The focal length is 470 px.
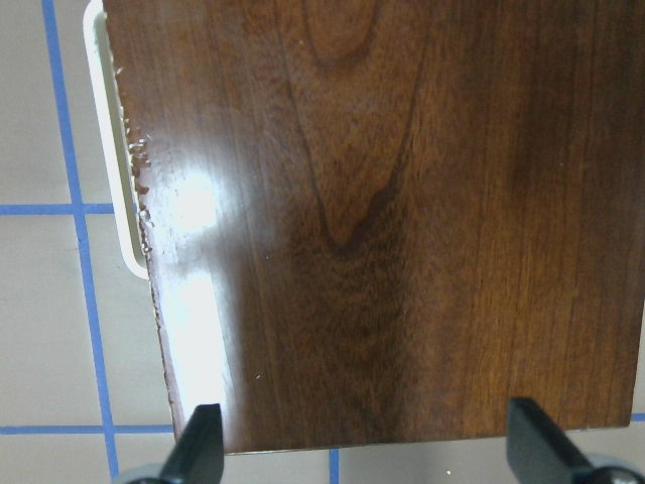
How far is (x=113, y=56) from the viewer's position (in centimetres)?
21.5

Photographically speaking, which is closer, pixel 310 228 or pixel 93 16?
pixel 310 228

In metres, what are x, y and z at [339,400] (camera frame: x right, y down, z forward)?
(0.008, 0.088, 0.261)

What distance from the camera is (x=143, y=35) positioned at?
0.213 m

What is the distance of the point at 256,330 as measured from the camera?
25.0 centimetres

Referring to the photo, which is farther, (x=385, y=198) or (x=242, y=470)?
(x=242, y=470)

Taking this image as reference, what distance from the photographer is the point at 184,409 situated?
0.850ft

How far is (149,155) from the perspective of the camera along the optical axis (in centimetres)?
22.6

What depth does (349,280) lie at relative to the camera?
0.244m

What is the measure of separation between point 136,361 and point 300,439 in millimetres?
281

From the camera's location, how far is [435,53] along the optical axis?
0.717ft

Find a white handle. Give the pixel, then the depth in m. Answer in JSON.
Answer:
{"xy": [112, 151], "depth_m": 0.281}

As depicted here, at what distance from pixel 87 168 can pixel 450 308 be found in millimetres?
359

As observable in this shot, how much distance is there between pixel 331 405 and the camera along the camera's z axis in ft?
0.859

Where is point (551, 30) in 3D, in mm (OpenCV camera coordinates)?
(105, -99, 217)

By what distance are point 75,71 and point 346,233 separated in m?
0.329

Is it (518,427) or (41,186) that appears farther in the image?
(41,186)

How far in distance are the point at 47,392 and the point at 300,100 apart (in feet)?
1.465
